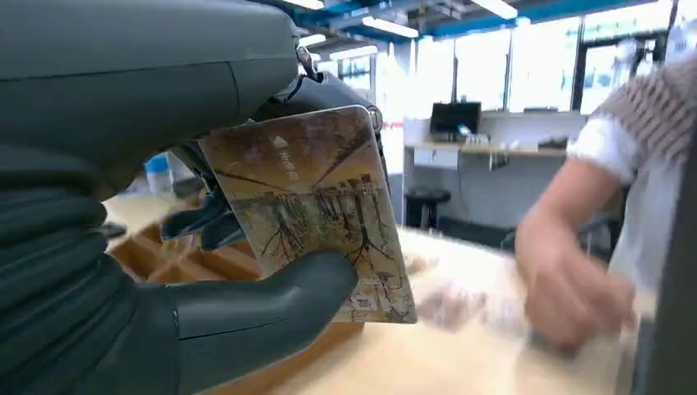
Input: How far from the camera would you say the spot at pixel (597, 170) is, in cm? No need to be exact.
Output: 50
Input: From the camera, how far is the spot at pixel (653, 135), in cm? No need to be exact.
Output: 47
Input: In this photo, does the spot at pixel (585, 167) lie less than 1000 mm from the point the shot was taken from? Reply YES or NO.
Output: YES
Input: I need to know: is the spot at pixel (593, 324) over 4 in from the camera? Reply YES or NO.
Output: YES
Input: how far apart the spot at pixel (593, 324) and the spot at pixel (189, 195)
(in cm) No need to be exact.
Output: 90
